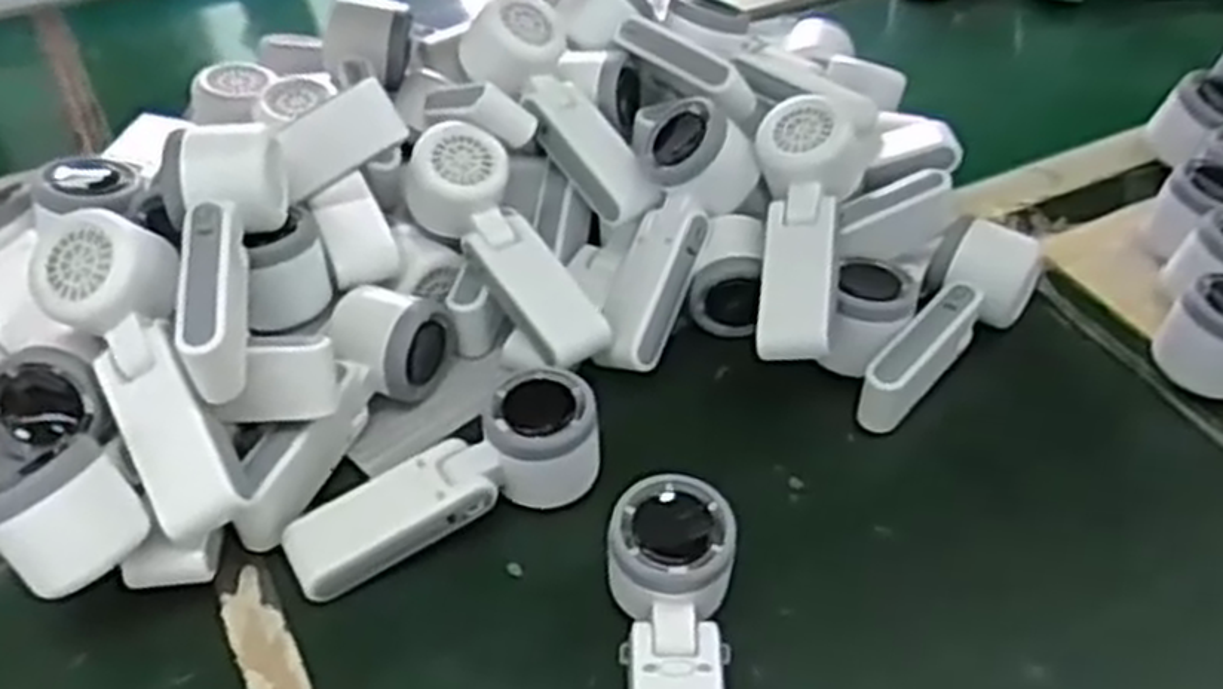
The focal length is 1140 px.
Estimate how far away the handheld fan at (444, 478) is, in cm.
57.7
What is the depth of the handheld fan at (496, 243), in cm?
66.7
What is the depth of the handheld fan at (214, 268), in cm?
57.5
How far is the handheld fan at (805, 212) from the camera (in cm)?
66.7
